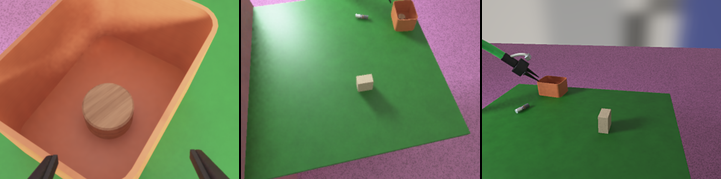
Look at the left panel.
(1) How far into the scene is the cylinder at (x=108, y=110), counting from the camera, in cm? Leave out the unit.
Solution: 19.8
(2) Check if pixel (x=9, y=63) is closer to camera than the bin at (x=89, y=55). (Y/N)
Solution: Y.
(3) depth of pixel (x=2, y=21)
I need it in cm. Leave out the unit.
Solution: 116.1
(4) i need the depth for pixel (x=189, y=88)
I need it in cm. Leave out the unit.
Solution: 23.9
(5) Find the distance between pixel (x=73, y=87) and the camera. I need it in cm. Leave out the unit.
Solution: 23.5
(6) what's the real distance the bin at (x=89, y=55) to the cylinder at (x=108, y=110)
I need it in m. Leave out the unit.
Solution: 0.077
